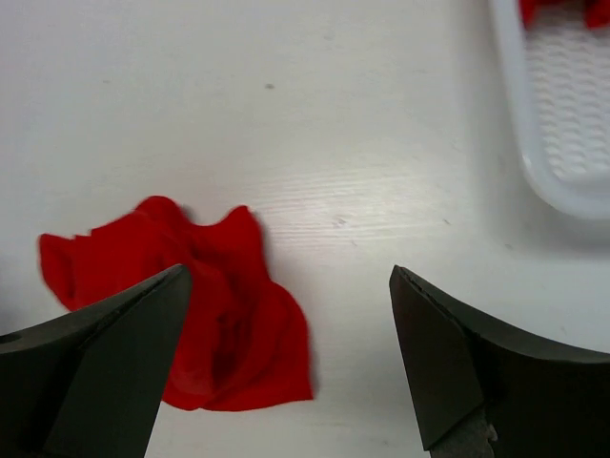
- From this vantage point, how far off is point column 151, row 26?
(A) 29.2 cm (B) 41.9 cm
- (B) 41.9 cm
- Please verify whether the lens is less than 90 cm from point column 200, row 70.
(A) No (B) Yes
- (B) Yes
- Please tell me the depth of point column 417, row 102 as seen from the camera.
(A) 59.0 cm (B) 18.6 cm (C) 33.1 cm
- (C) 33.1 cm
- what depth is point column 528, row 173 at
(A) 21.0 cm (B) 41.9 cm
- (A) 21.0 cm
